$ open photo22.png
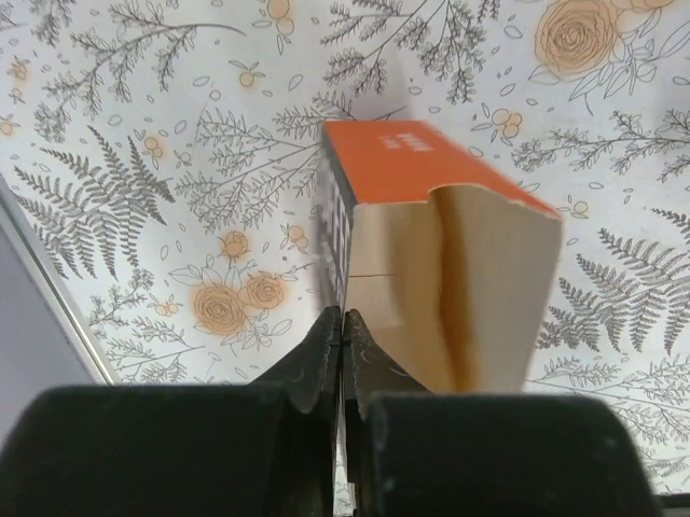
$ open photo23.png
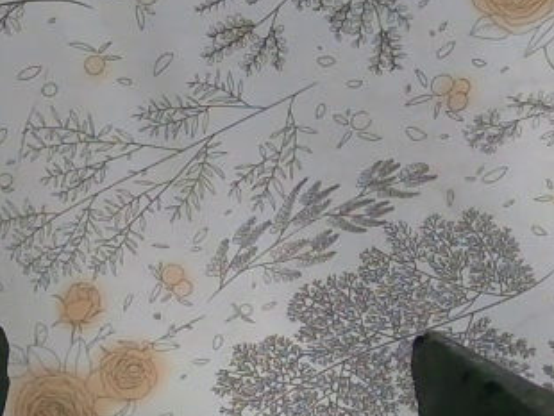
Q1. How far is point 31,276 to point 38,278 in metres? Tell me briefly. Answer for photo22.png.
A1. approx 0.036 metres

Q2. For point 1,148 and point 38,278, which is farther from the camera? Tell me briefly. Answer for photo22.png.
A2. Farther: point 38,278

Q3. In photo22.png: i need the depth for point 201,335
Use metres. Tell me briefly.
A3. It's roughly 0.325 metres from the lens.

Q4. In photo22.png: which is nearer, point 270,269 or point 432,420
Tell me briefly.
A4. That would be point 432,420.

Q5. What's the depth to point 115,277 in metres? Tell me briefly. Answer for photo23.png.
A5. Approximately 0.311 metres.

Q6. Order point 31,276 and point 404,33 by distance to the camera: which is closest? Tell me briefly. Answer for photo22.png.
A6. The nearer one is point 404,33.

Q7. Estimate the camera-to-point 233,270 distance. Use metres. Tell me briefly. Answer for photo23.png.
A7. I'd estimate 0.312 metres.

